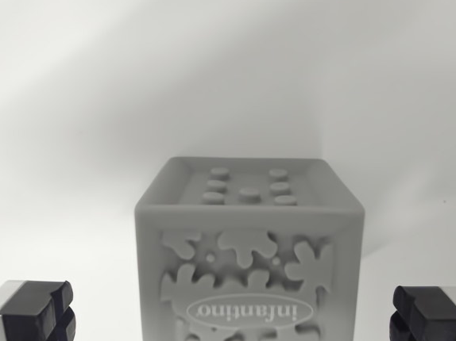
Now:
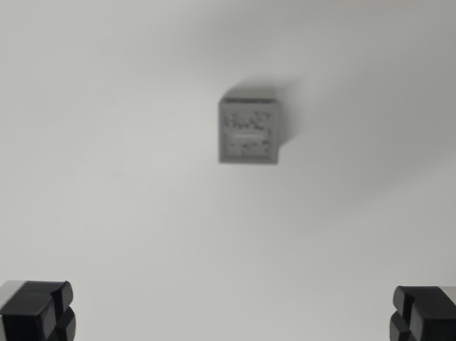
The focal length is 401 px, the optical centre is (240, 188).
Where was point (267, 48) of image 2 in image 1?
[299, 18]
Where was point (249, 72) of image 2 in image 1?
[249, 87]
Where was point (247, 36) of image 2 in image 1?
out of view
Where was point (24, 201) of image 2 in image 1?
out of view
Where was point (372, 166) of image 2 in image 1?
out of view
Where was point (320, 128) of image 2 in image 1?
[438, 231]
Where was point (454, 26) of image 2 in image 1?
out of view
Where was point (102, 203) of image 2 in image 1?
out of view
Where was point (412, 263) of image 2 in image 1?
out of view
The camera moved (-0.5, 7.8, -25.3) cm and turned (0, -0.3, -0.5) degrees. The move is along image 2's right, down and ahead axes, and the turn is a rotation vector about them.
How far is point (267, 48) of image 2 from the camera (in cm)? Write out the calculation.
Match in image 1: (299, 18)
Lens distortion: small
Corrected for the turn = (299, 18) rotated by (0, 0.3, 0.5) degrees = (303, 18)
Parallax in x = 303 - 267 = 36 px
Pixels from centre = 303 - 240 = 63 px
Depth = (focal length · move right - pixels from centre · move ahead) / parallax = (401 · (-0.5) - 63 · (-25.3)) / 36 = (-200.5 - (-1593.9)) / 36 = 1393.4 / 36 = 38.7 cm
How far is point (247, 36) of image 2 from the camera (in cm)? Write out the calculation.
Match in image 1: out of view, so can't triangulate
Depth by eye ≈ 38.3 cm
